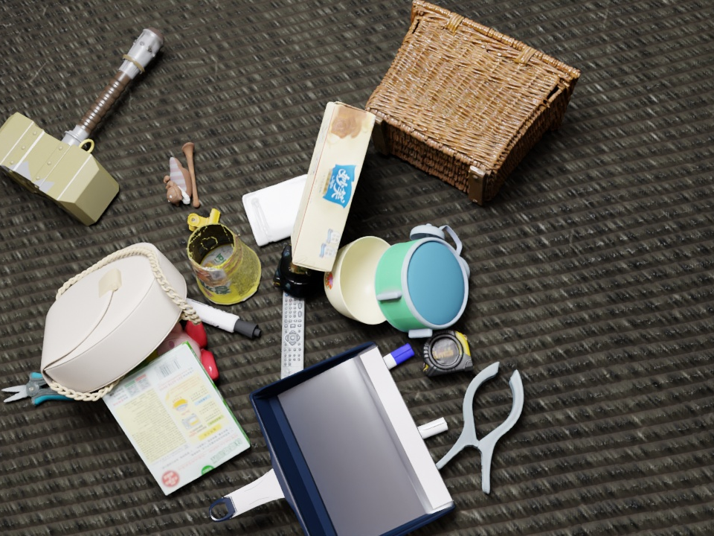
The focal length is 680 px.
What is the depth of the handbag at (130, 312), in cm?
93.4
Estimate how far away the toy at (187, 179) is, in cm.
106.3
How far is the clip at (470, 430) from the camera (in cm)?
88.0
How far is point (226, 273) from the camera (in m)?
0.918
